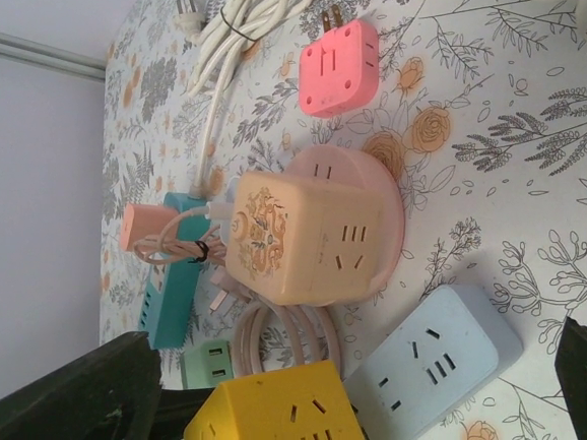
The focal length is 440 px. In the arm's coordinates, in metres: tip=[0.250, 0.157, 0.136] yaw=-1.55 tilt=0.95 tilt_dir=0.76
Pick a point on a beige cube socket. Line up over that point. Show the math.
Beige cube socket: pixel (304, 246)
Where the gripper would land: (581, 321)
Error right in the image ≈ -0.082 m
Error up in the image ≈ 0.033 m
Image right, in the arm's axes = (cos(yaw), sin(yaw)) = (cos(-1.55), sin(-1.55)) = (0.021, -1.000)
Image up, in the arm's axes = (-sin(yaw), cos(yaw)) = (1.000, 0.021)
Move = error right × image right + error up × image up = -0.082 × (0.021, -1.000) + 0.033 × (1.000, 0.021) = (0.031, 0.083) m
Goal = tip + move = (0.250, 0.157) + (0.031, 0.083) = (0.281, 0.240) m
Length of the move = √(0.031² + 0.083²) = 0.089 m
Lined up to begin with (within 0.02 m)? 0.089 ≥ 0.02, so no
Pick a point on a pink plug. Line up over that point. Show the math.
Pink plug: pixel (339, 71)
Where the gripper would land: (581, 321)
Error right in the image ≈ -0.127 m
Error up in the image ≈ 0.155 m
Image right, in the arm's axes = (cos(yaw), sin(yaw)) = (cos(-1.55), sin(-1.55)) = (0.021, -1.000)
Image up, in the arm's axes = (-sin(yaw), cos(yaw)) = (1.000, 0.021)
Move = error right × image right + error up × image up = -0.127 × (0.021, -1.000) + 0.155 × (1.000, 0.021) = (0.152, 0.130) m
Goal = tip + move = (0.250, 0.157) + (0.152, 0.130) = (0.402, 0.287) m
Length of the move = √(0.152² + 0.130²) = 0.200 m
Lined up to begin with (within 0.02 m)? 0.200 ≥ 0.02, so no
